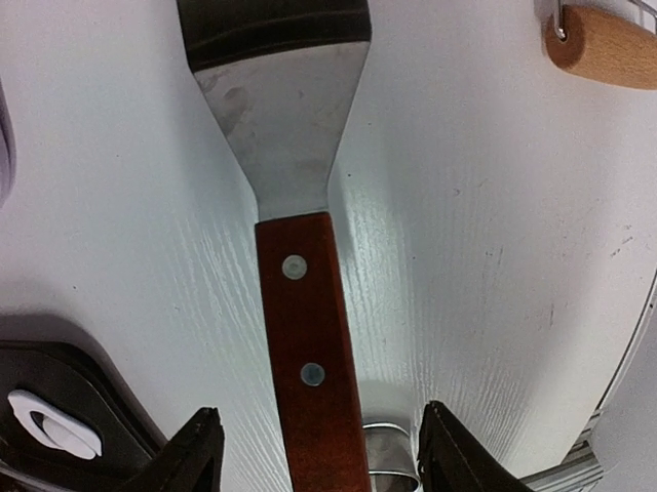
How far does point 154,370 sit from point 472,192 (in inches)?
8.07

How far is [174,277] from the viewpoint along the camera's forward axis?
0.534 ft

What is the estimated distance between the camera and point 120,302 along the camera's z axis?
0.171 m

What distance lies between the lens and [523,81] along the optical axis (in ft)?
0.387

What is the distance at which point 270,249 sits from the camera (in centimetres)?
9.9

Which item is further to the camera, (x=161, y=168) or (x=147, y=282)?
(x=147, y=282)

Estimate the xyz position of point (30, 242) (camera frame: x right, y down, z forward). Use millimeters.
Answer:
(-167, -2, 155)

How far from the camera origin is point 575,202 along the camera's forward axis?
142 mm

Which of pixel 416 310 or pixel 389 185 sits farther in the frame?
pixel 416 310

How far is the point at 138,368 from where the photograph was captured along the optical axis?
0.196 m

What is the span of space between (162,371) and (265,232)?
0.151 metres

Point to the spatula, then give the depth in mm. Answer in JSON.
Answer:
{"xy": [309, 339], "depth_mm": 96}

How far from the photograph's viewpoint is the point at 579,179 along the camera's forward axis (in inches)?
5.37

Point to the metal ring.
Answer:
(392,459)

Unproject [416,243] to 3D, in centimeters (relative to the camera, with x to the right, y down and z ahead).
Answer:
(4.2, -0.1, 15.3)

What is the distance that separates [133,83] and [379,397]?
8.33 inches

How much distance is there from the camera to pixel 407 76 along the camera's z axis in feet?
0.396

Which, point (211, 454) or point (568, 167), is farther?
point (568, 167)

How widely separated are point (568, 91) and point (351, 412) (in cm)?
15.4

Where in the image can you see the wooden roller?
[606,43]
